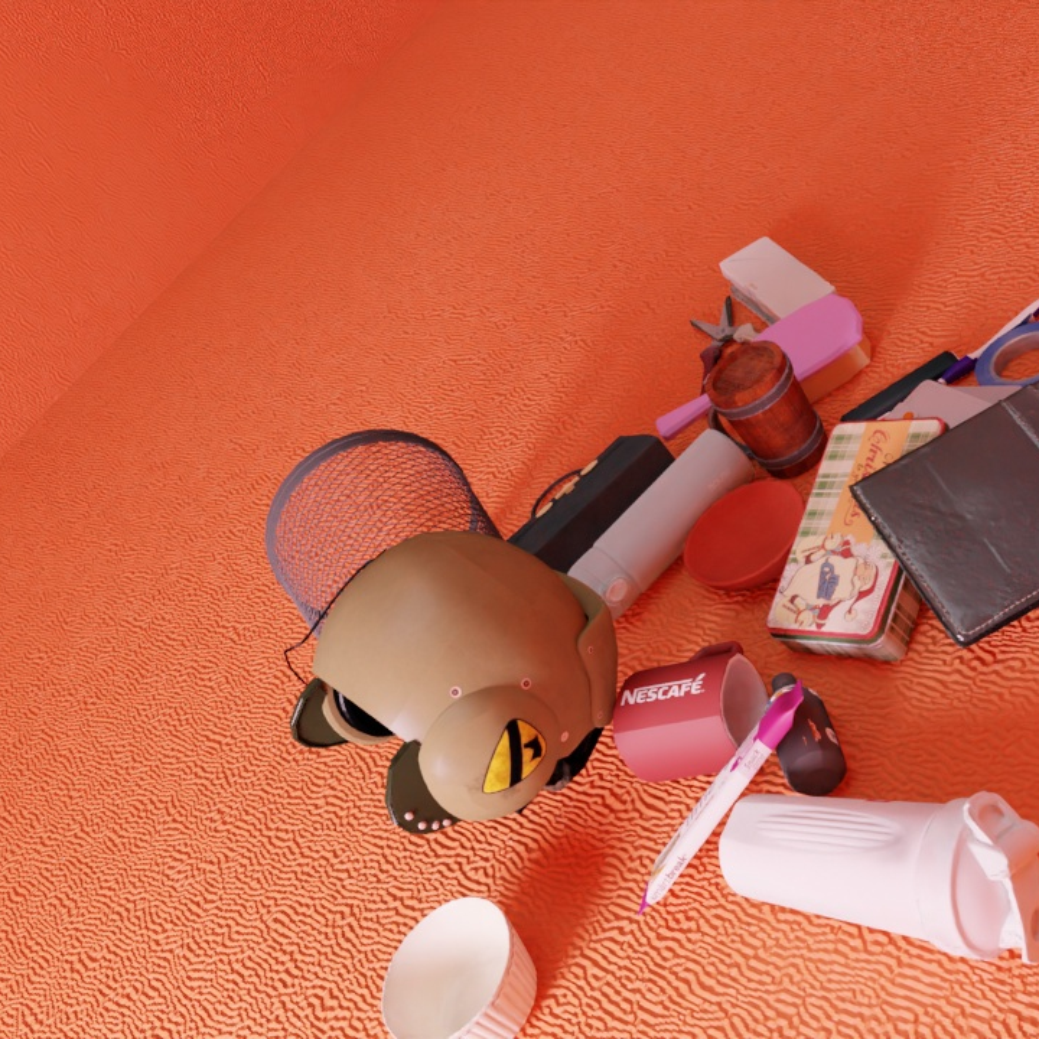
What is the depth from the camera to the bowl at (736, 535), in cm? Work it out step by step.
Opposite edges: (687, 535), (796, 535)
Actual size across the view ≈ 9.7 cm
Apparent size = 796 − 687 = 109 px
Focal length ≈ 1320 px
Depth = focal length × actual size / apparent size = 1320 × 9.7 / 109 = 117.5 cm
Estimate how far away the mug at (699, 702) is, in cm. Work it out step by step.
Opposite edges: (614, 708), (765, 708)
Actual size across the view ≈ 12.0 cm
Apparent size = 765 − 614 = 151 px
Depth = focal length × actual size / apparent size = 1320 × 12.0 / 151 = 104.9 cm
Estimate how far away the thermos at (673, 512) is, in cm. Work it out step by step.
Opposite edges: (736, 445), (594, 592)
Actual size across the view ≈ 19.2 cm
Apparent size = √((736 − 594)² + (592 − 445)²) = 204 px
Depth = focal length × actual size / apparent size = 1320 × 19.2 / 204 = 124.2 cm
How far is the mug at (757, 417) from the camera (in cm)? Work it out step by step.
Opposite edges: (728, 342), (797, 475)
Actual size across the view ≈ 14.0 cm
Apparent size = √((797 − 728)² + (475 − 342)²) = 150 px
Depth = focal length × actual size / apparent size = 1320 × 14.0 / 150 = 123.2 cm
